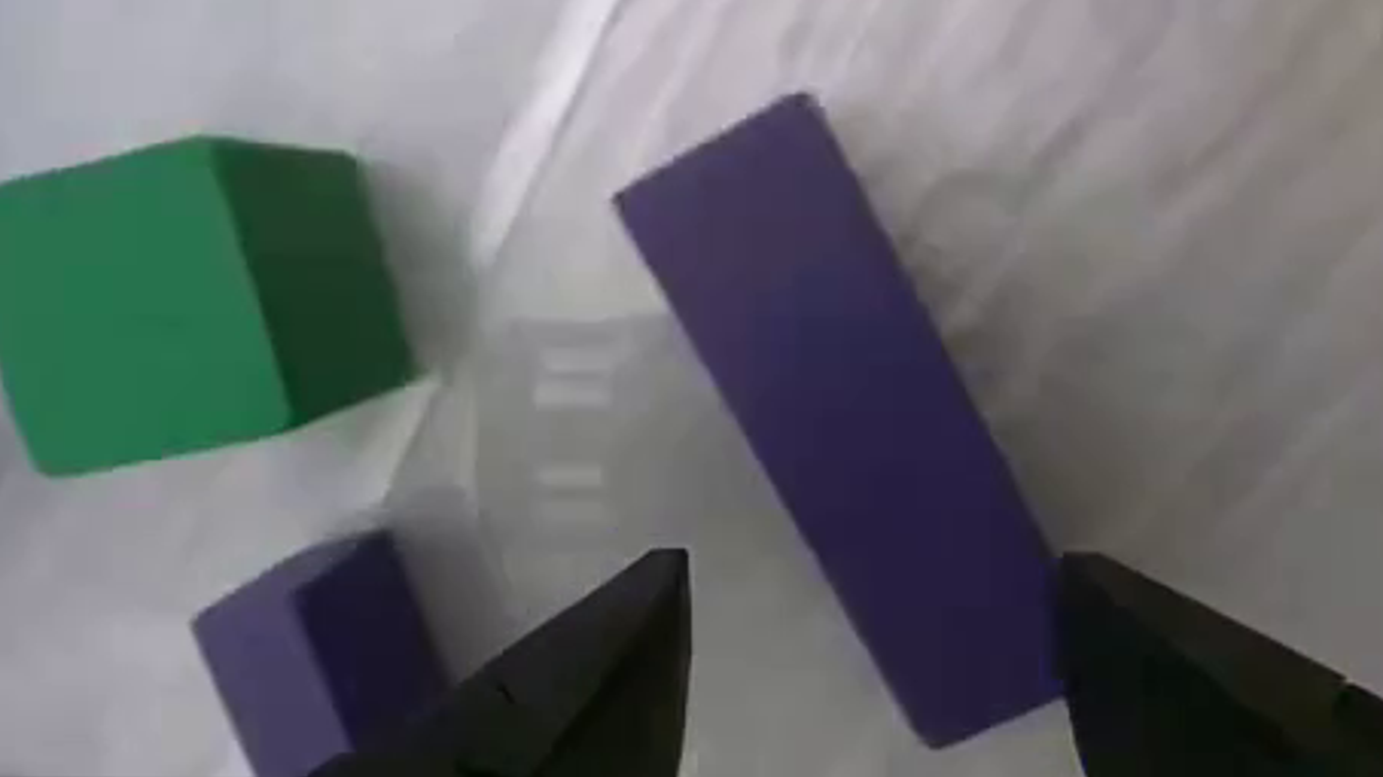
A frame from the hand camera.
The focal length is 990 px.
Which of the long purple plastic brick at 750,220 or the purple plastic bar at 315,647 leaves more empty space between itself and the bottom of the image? the long purple plastic brick
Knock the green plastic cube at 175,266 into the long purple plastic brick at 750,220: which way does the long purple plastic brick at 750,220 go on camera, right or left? right
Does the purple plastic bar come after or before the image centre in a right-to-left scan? after
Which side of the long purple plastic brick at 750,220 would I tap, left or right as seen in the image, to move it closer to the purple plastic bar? right
